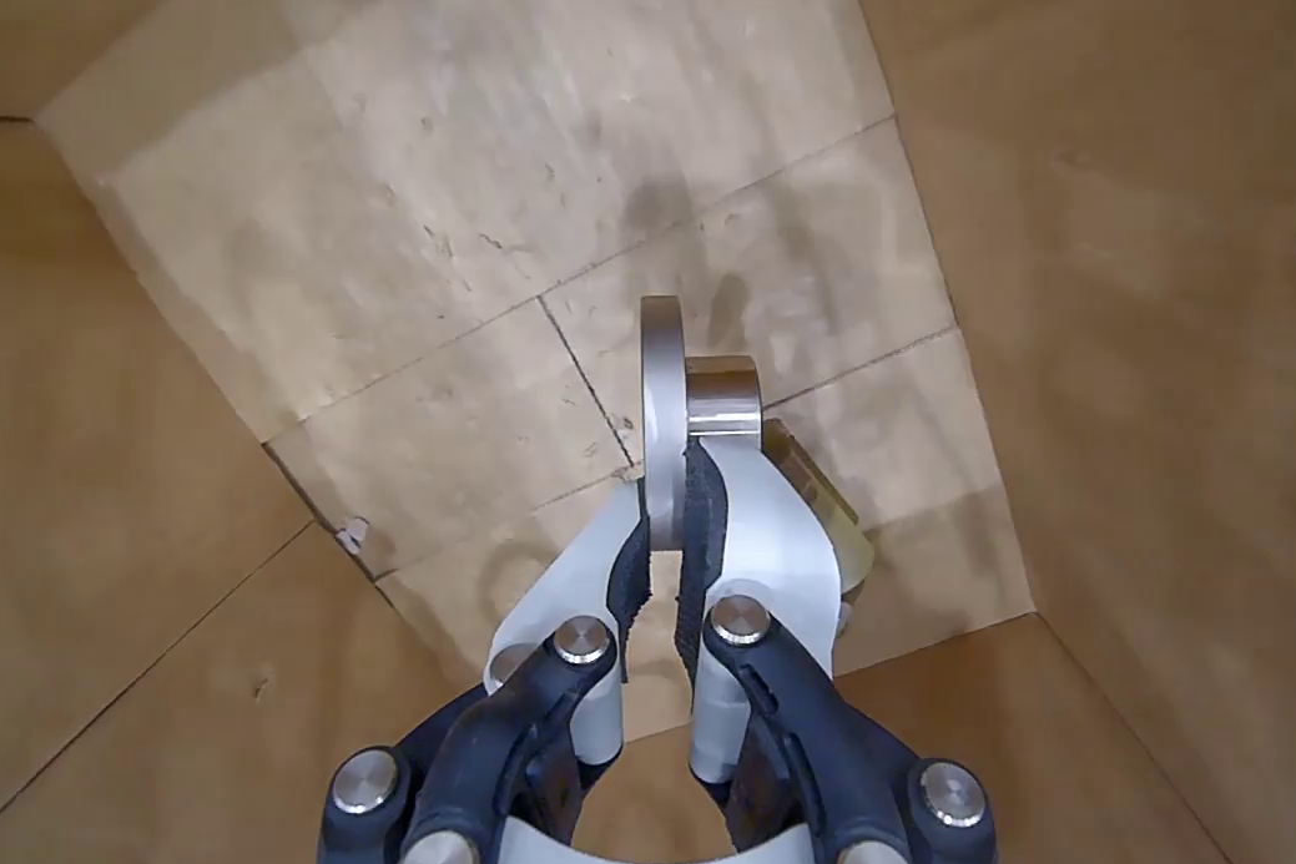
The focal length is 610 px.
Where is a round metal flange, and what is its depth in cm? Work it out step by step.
Location: (661, 312)
Endpoints: (663, 297), (666, 550)
Apparent span = sqrt((666 - 663)**2 + (550 - 297)**2) = 253 px
Real span ~ 4.9 cm
Depth = focal length * real span / apparent span = 610 * 4.9 / 253 = 11.8 cm
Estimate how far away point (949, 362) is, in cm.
17.8
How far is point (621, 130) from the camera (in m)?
0.155
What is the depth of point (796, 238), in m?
0.166
